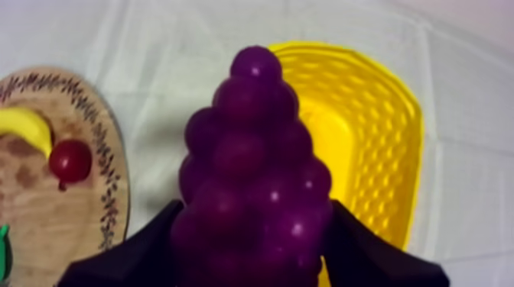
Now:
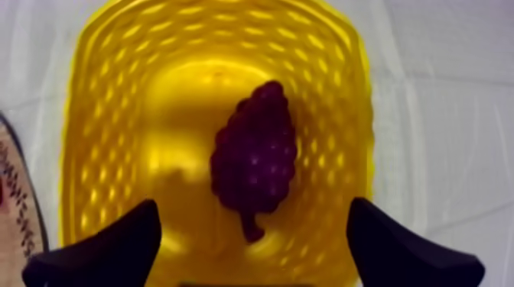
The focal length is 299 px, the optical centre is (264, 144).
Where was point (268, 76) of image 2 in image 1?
[342, 123]
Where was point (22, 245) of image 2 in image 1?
[101, 220]
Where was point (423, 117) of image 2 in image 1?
[445, 172]
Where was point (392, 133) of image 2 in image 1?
[421, 180]
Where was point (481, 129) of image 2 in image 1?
[487, 188]
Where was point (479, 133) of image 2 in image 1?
[485, 191]
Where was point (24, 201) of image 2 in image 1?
[116, 182]
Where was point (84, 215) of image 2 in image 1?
hidden
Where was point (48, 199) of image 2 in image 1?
[139, 183]
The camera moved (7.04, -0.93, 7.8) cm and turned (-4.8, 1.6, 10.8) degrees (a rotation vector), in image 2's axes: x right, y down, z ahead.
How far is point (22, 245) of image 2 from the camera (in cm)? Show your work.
Match in image 1: (101, 220)
Lens distortion: too large to triangulate
Depth ≈ 21.1 cm
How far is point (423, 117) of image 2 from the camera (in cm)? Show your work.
Match in image 1: (445, 172)
Lens distortion: too large to triangulate
Depth ≈ 28.4 cm
